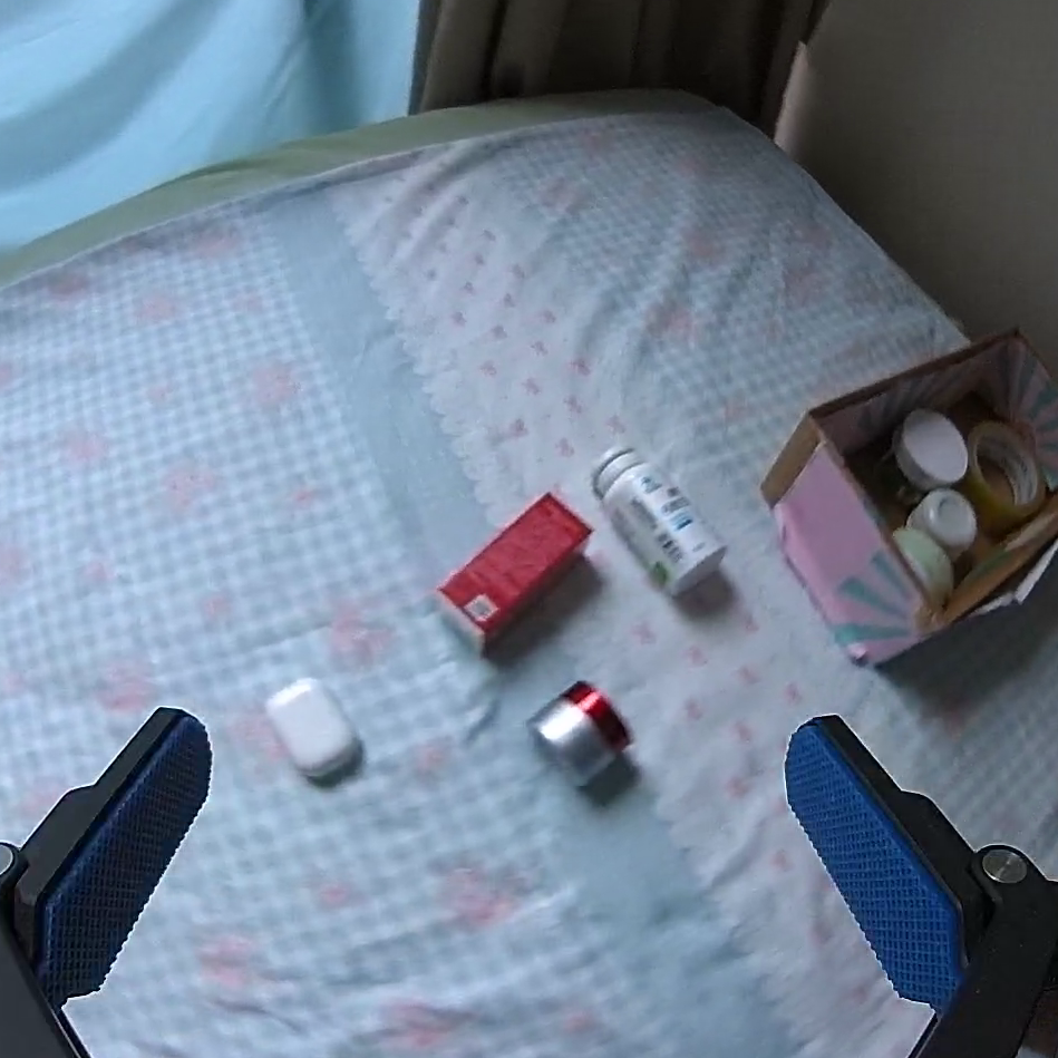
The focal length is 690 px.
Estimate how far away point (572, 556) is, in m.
0.455
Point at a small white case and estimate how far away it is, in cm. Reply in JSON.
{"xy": [318, 738], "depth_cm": 39.0}
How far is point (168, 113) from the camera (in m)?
0.754
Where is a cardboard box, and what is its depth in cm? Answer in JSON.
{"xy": [832, 522], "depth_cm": 43.3}
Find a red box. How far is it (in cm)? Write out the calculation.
Pixel: (522, 562)
Edges: (456, 623), (573, 513)
Size in pixels = √((573 - 456)² + (623 - 513)²) = 161 px
Physical size ≈ 10.6 cm
Depth = focal length · physical size / size in pixels = 690 · 10.6 / 161 = 45.4 cm
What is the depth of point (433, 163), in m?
0.663
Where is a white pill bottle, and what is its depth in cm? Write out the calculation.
Pixel: (658, 522)
Edges: (605, 455), (702, 580)
Size in pixels = √((702 - 605)² + (580 - 455)²) = 158 px
Physical size ≈ 11.1 cm
Depth = focal length · physical size / size in pixels = 690 · 11.1 / 158 = 48.5 cm
